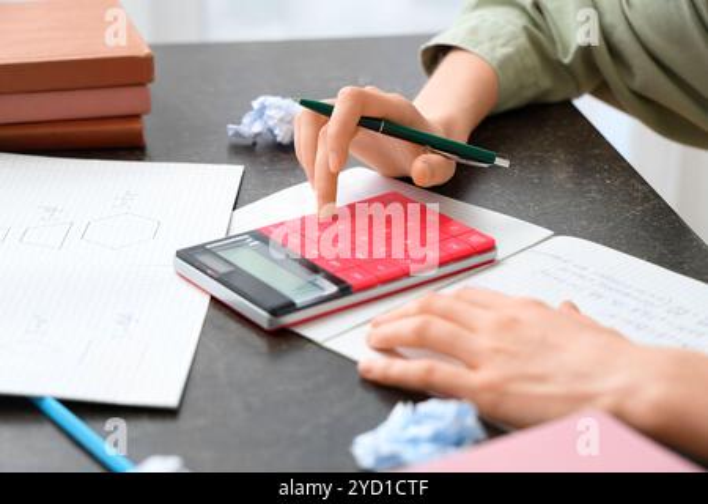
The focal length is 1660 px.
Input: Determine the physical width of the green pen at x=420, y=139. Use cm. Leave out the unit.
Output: 0.9
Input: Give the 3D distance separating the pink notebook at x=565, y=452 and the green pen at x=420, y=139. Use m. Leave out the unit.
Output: 0.352
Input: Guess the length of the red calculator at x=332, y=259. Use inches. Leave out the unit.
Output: 7.0
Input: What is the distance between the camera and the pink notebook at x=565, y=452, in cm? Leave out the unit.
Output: 75.7
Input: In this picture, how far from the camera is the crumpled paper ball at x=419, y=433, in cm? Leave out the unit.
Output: 79.5
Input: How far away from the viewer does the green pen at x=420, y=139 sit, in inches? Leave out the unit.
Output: 41.9
